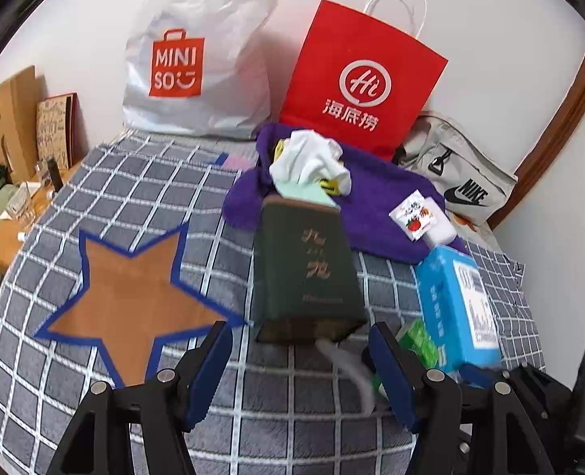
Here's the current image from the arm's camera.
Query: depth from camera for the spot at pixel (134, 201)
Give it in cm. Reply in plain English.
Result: 25.0 cm or so.
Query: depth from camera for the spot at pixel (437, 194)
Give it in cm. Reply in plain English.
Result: 42.3 cm or so.
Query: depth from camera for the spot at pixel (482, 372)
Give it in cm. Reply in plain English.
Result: 14.9 cm or so.
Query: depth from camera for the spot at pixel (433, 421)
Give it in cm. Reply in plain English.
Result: 4.7 cm or so.
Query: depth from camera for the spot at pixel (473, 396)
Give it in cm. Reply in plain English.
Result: 5.6 cm or so.
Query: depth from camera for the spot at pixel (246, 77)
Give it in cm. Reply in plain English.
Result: 29.3 cm or so.
